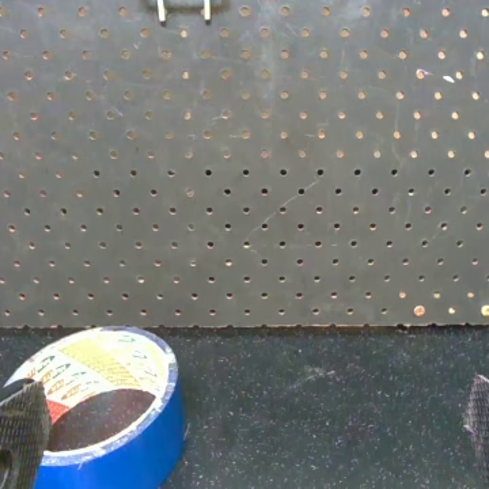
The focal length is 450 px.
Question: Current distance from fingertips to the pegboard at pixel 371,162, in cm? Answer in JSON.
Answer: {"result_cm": 23}

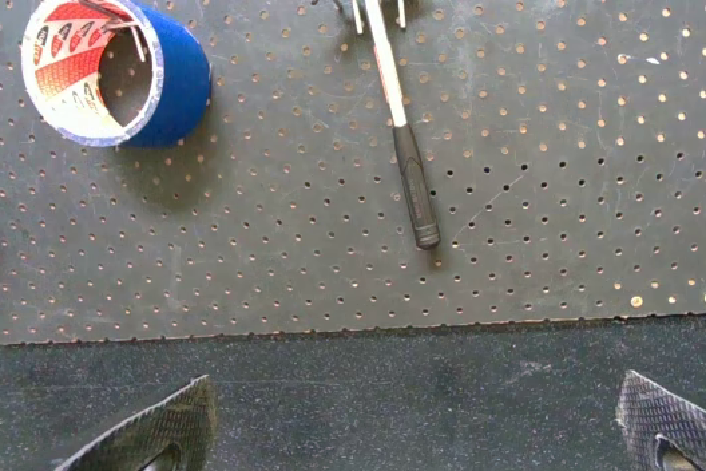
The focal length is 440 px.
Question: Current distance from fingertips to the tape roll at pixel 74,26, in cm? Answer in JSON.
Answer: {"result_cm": 32}

